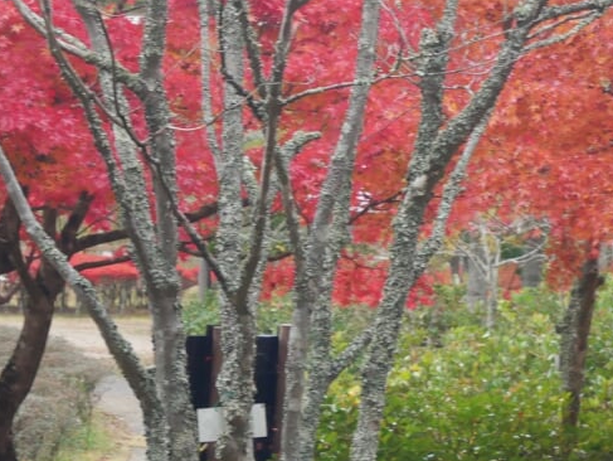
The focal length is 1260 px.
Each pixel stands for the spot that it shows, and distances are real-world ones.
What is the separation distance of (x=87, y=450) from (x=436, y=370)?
6041 mm

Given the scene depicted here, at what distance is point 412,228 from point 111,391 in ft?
62.0

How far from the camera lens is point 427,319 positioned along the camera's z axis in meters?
17.0

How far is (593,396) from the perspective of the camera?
9624 mm

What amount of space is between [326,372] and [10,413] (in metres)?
3.77

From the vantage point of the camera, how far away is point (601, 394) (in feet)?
31.1

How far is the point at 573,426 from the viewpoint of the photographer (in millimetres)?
6890

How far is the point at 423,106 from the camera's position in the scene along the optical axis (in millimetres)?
3757

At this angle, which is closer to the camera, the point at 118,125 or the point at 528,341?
the point at 118,125

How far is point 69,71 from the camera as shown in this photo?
3.28 m

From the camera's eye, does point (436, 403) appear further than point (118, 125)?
Yes

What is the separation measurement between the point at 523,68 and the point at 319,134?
297cm

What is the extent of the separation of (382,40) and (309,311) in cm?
259

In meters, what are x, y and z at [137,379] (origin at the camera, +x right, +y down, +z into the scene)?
(-0.46, 0.40, 3.52)

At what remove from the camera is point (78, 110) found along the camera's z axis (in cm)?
573

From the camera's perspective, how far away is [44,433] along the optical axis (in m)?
13.7

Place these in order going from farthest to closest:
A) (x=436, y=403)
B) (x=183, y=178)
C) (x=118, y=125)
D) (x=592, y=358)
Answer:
1. (x=592, y=358)
2. (x=436, y=403)
3. (x=183, y=178)
4. (x=118, y=125)

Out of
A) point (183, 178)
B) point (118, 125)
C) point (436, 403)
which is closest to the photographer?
point (118, 125)

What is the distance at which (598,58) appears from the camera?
6.28 m

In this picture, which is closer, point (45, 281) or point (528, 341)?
point (45, 281)

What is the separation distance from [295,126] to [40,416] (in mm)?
8627

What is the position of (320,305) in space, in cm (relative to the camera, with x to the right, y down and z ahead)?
(4, 21, 365)

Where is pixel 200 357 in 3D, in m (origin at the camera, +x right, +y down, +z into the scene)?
(-0.40, 0.48, 4.93)
